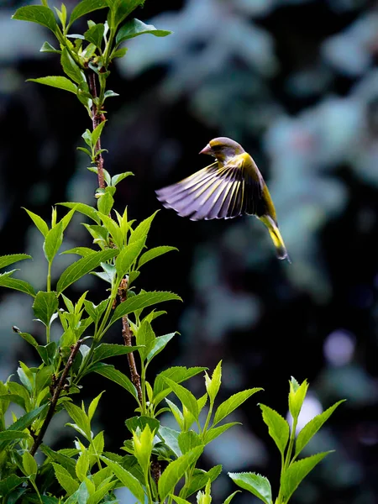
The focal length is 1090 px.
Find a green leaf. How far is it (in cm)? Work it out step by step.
Location: (142, 302)
Opposite edges: (113, 312), (175, 294)
Size in the image = sqrt((175 - 113)**2 + (312 - 294)**2) = 65 px
Actual size ~ 6.3 cm
Depth = focal length * actual size / size in the image = 1090 * 6.3 / 65 = 105.6 cm
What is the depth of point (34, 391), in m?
1.09
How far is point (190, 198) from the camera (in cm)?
149.0
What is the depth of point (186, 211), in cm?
142.3
